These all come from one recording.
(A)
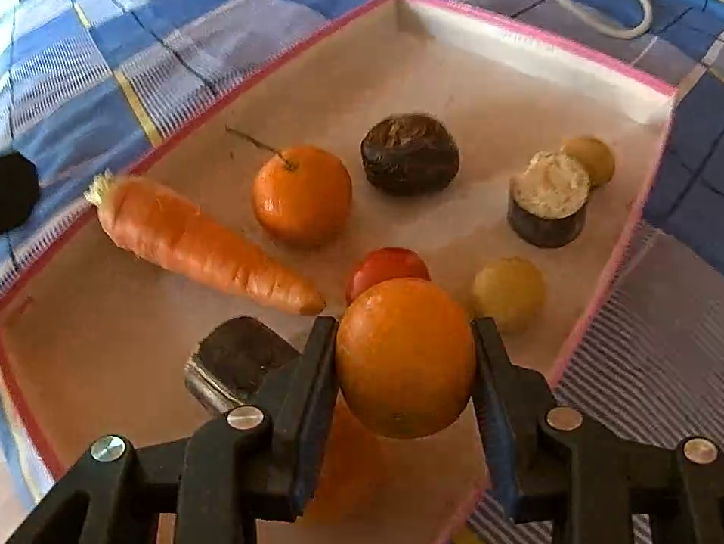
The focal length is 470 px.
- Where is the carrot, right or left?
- Left
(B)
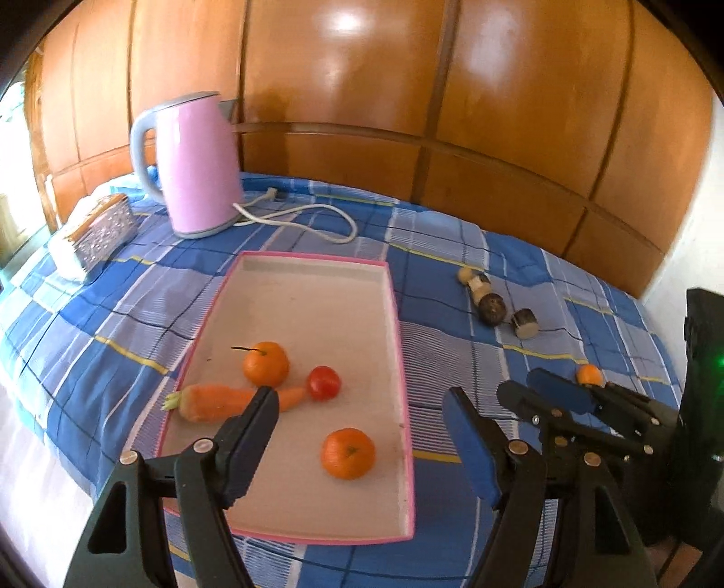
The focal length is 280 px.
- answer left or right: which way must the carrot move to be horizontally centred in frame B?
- Right
